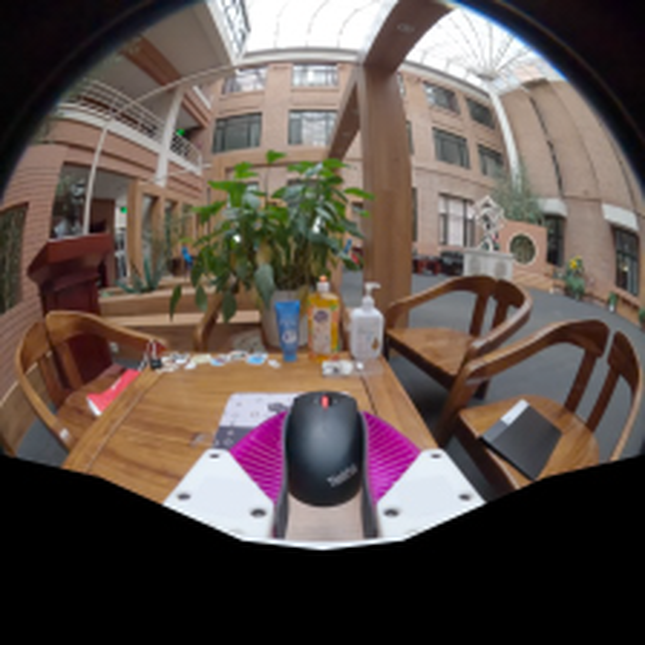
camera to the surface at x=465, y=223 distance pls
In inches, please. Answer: Approximately 260.8 inches
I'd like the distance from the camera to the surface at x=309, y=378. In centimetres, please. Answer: Approximately 58.8 centimetres
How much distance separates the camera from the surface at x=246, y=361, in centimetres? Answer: Approximately 66.6 centimetres
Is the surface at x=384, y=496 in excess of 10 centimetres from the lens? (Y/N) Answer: N
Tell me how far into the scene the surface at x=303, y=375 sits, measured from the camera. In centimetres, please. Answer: Approximately 59.7 centimetres
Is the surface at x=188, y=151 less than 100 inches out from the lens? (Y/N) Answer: N
